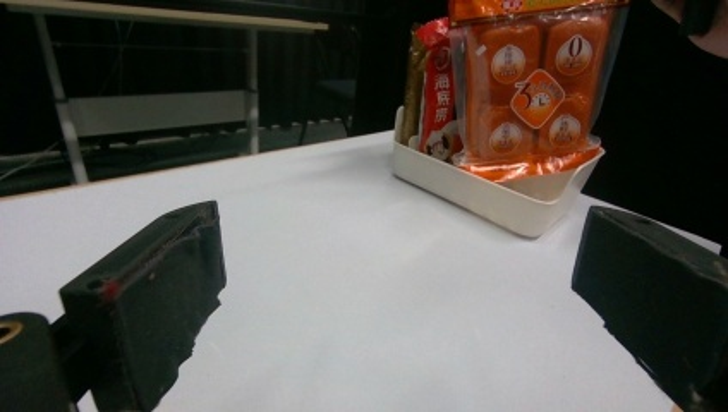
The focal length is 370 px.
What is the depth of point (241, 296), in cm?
28.5
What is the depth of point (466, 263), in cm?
36.2
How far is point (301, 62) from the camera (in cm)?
241.9
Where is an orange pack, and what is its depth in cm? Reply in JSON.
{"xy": [534, 45], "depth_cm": 38.7}
